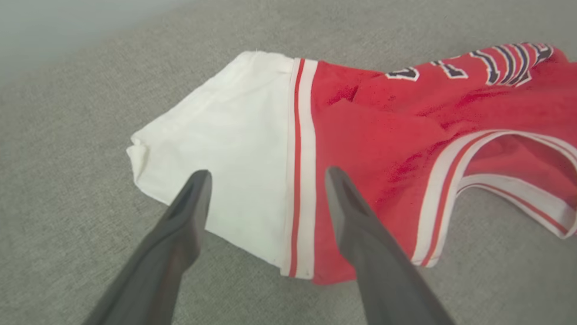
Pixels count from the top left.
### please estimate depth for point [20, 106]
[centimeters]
Roughly 21.3 centimeters.

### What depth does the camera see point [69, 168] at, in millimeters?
Point [69, 168] sits about 188 millimeters away.

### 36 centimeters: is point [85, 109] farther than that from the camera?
No

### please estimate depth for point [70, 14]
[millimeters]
Somewhere near 352 millimeters.

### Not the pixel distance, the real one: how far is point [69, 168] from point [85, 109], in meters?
Somewhere around 0.051 meters.

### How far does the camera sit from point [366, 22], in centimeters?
Point [366, 22] sits about 27.7 centimeters away.

